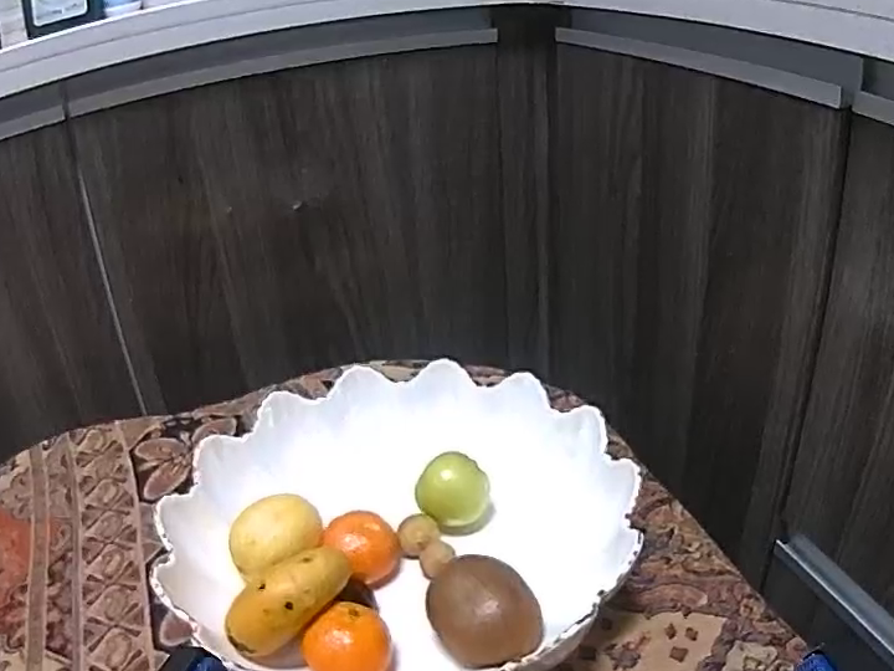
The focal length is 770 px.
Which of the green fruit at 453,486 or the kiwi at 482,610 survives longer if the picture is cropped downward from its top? the kiwi
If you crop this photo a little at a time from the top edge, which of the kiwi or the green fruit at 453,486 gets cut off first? the green fruit
